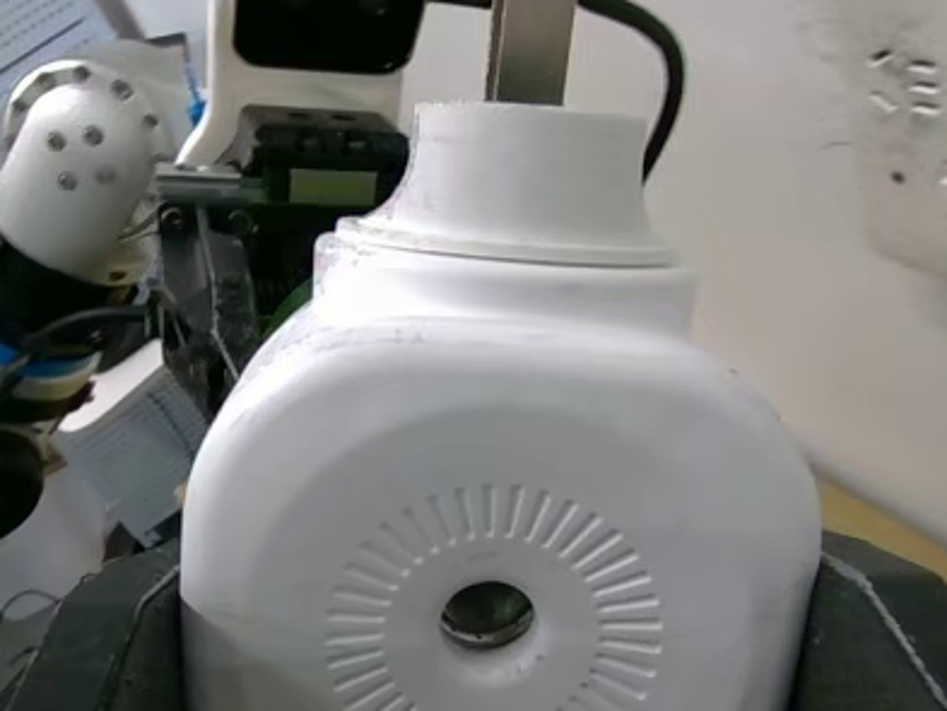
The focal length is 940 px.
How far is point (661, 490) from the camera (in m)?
0.08
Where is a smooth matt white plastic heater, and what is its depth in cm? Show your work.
Location: (500, 543)
Edge pixels: (191, 482), (817, 515)
Size in the image = √((817 − 191)² + (515 − 482)²) = 627 px
Real size ≈ 5.6 cm
Distance from the camera = focal length × real size / size in the image = 940 × 5.6 / 627 = 8.4 cm
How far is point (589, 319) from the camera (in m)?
0.08
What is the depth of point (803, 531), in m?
0.08
